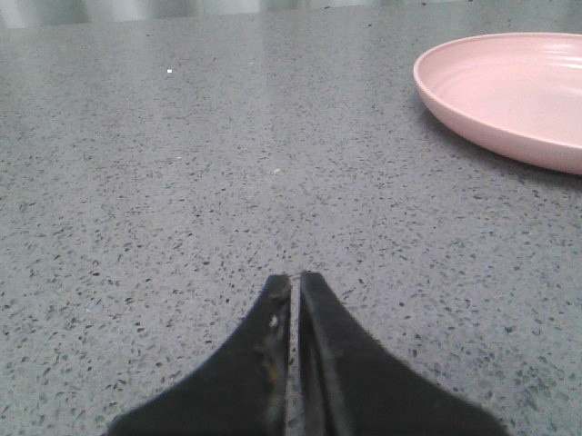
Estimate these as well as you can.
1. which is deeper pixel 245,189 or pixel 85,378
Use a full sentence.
Between pixel 245,189 and pixel 85,378, the one lying at greater depth is pixel 245,189.
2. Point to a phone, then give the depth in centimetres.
I can't tell, because I don't see any phone.
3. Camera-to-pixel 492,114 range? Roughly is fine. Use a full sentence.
Pixel 492,114 appears at a camera distance of 30 centimeters.
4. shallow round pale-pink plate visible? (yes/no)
Yes.
